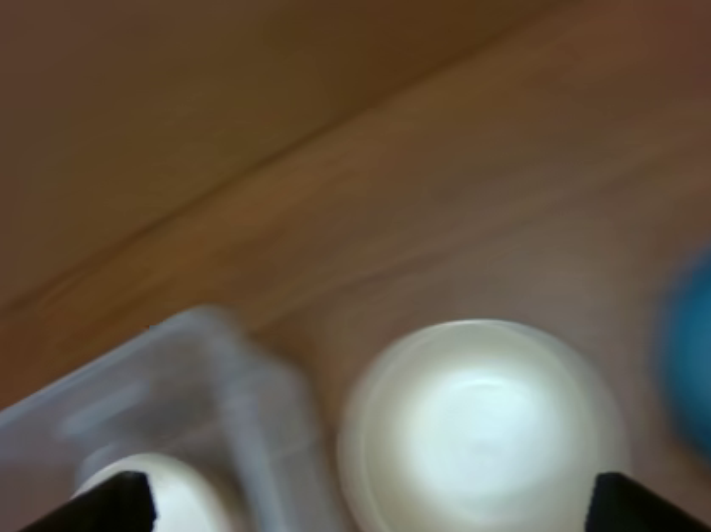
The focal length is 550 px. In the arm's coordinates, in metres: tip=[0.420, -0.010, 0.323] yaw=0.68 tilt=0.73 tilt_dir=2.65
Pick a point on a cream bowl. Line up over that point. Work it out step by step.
Cream bowl: at (481, 434)
Spot straight below the gripper: (512, 452)
Gap right in the image ≈ -0.023 m
Gap up in the image ≈ 0.012 m
Image right, in the arm's axes = (cos(yaw), sin(yaw)) = (cos(0.68), sin(0.68)) = (0.778, 0.629)
Image up, in the arm's axes = (-sin(yaw), cos(yaw)) = (-0.629, 0.778)
Move = gap right · image right + gap up · image up = -0.023 · (0.778, 0.629) + 0.012 · (-0.629, 0.778) = (-0.025, -0.005) m
Goal = tip + move = (0.420, -0.010) + (-0.025, -0.005) = (0.395, -0.015) m
Length of the move = √((-0.025)² + (-0.005)²) = 0.025 m
Lined up before the move (within 0.02 m)? 0.025 ≥ 0.02, so no
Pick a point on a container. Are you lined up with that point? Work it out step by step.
Container: at (187, 395)
Spot straight below the gripper: (512, 452)
Gap right in the image ≈ -0.260 m
Gap up in the image ≈ 0.042 m
Image right, in the arm's axes = (cos(yaw), sin(yaw)) = (cos(0.68), sin(0.68)) = (0.778, 0.629)
Image up, in the arm's axes = (-sin(yaw), cos(yaw)) = (-0.629, 0.778)
Move = gap right · image right + gap up · image up = -0.260 · (0.778, 0.629) + 0.042 · (-0.629, 0.778) = (-0.229, -0.131) m
Goal = tip + move = (0.420, -0.010) + (-0.229, -0.131) = (0.191, -0.141) m
Length of the move = √((-0.229)² + (-0.131)²) = 0.264 m
Lined up (within 0.02 m)? 0.264 ≥ 0.02, so no
